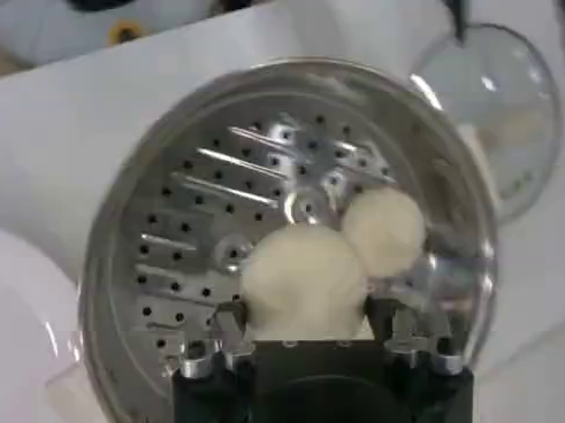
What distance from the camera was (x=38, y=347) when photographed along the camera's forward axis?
38.4 centimetres

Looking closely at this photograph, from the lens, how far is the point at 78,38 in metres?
0.82

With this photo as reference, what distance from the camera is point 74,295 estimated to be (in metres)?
0.38

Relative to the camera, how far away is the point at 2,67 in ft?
3.21

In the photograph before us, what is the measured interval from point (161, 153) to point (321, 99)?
0.13 m

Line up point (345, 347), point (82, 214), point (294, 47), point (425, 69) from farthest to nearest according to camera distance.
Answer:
point (425, 69) > point (294, 47) > point (82, 214) > point (345, 347)

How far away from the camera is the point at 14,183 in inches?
14.97

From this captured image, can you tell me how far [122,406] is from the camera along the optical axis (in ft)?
0.74

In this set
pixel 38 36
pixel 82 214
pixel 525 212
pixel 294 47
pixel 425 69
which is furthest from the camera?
pixel 38 36

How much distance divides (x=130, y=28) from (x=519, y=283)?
3.053ft

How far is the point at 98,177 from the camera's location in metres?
0.40

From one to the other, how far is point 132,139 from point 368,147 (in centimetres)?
25.4

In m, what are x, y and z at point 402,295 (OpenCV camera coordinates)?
(0.112, 0.079, 0.348)

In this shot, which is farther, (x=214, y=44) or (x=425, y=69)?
(x=425, y=69)

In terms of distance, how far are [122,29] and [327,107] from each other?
737 mm

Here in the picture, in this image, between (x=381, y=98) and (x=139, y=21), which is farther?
(x=139, y=21)

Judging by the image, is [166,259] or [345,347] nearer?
[345,347]

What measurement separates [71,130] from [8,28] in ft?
1.97

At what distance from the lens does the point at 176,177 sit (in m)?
0.28

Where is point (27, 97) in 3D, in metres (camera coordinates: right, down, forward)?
(-0.256, -0.115, 0.380)

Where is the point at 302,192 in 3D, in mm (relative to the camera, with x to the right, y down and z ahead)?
(17, -16, 313)

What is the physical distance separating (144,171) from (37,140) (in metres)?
0.20

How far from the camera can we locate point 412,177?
33.6cm
